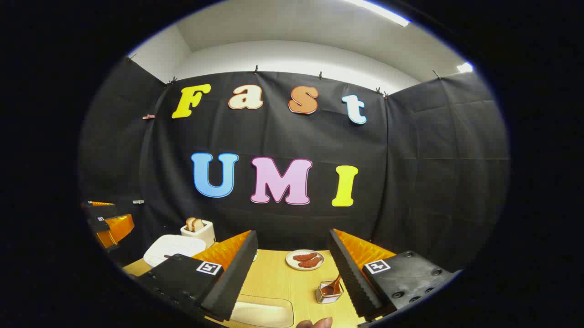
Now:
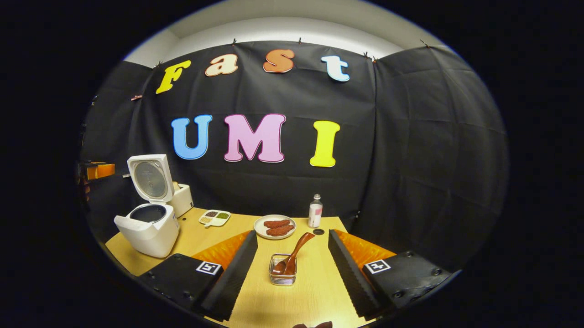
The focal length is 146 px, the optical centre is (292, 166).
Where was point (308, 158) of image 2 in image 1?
[330, 199]
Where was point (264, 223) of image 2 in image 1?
[294, 257]
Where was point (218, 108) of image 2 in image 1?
[243, 147]
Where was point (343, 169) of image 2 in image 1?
[359, 206]
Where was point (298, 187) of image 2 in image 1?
[319, 225]
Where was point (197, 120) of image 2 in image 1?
[221, 158]
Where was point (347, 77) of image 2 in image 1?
[365, 119]
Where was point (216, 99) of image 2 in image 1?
[241, 137]
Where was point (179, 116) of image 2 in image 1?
[200, 150]
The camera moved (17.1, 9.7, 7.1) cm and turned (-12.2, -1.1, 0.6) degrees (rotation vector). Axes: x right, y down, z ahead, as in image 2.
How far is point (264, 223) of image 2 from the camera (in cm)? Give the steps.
Same point in image 1: (294, 257)
Lens distortion: too large to triangulate
Depth ≈ 67.0 cm
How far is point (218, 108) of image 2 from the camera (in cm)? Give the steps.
Same point in image 1: (243, 147)
Lens distortion: too large to triangulate
Depth ≈ 73.2 cm
